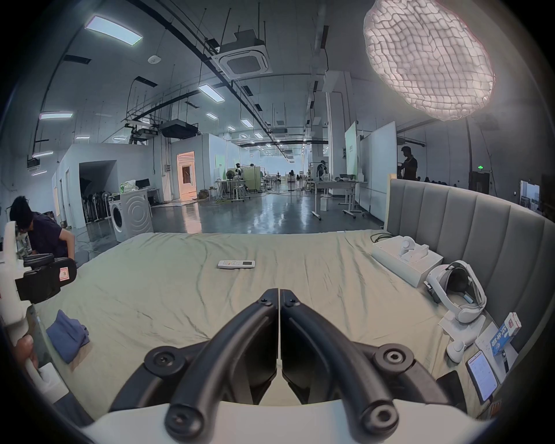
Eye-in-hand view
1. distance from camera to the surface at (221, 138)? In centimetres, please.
about 686.8 cm
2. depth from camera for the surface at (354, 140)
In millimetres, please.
about 3451 mm
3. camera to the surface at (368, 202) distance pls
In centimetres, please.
about 346.0 cm
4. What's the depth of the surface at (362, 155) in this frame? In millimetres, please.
about 3559 mm
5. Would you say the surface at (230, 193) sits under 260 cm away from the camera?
no
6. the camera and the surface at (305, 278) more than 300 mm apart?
yes
